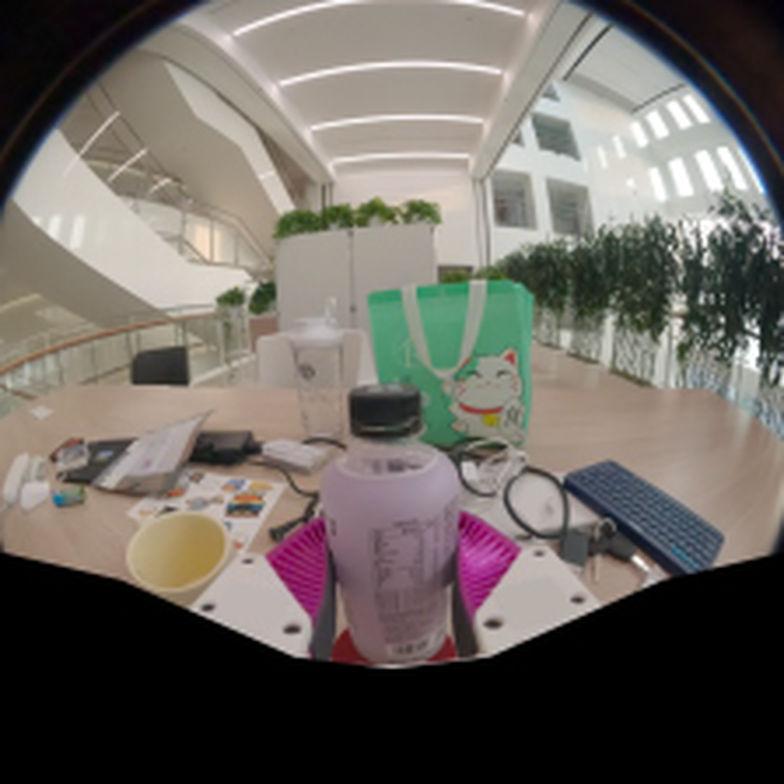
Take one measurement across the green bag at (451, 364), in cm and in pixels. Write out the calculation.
True size: about 24.1 cm
Edges: (376, 364), (530, 364)
Apparent size = 530 - 376 = 154 px
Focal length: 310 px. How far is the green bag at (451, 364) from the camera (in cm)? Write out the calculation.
Distance = focal length * true size / apparent size = 310 * 24.1 / 154 = 48.5 cm
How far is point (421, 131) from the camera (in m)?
4.56
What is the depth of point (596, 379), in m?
2.59
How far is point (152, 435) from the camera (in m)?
0.47
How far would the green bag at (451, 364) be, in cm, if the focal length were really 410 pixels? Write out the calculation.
Distance = focal length * true size / apparent size = 410 * 24.1 / 154 = 64.2 cm
